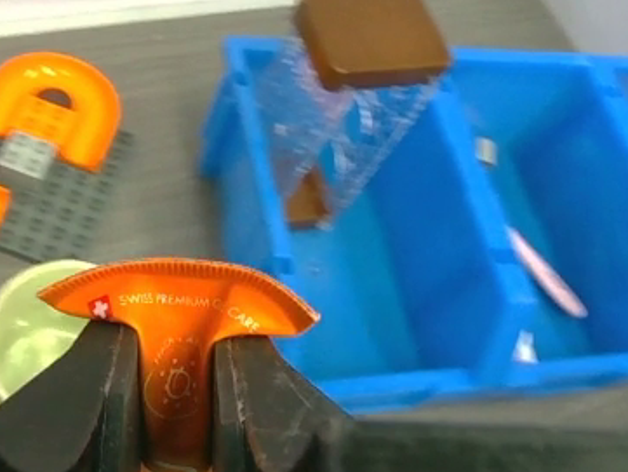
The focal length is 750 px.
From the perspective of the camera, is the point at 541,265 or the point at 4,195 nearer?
the point at 4,195

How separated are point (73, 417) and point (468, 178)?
1.482 feet

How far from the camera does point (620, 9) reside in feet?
2.668

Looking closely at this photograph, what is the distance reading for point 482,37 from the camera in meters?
0.795

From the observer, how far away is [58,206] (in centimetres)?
50.5

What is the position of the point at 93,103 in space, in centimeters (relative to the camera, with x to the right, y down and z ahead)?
(-16.4, -9.8, 53.7)

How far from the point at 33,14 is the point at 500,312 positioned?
1.405ft

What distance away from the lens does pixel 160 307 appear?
0.117 metres

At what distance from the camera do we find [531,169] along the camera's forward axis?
0.673 m

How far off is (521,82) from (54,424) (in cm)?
58.7

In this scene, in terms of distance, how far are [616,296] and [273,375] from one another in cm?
56.2

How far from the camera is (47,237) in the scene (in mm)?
492

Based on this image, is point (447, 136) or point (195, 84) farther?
point (195, 84)

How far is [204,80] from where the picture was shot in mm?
622

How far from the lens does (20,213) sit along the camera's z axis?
1.603ft

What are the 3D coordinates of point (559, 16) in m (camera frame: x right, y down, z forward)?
(0.262, -0.240, 0.870)

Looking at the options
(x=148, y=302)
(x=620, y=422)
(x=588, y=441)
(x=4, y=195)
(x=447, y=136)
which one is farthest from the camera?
(x=620, y=422)

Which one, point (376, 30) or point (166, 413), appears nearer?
point (166, 413)

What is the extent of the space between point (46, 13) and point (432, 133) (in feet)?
1.086

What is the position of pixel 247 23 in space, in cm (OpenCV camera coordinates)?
(-6.1, -19.2, 67.6)

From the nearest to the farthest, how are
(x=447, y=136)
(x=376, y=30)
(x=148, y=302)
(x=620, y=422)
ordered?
1. (x=148, y=302)
2. (x=376, y=30)
3. (x=447, y=136)
4. (x=620, y=422)

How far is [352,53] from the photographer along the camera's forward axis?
41.3cm

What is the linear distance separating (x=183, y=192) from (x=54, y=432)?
0.492 metres
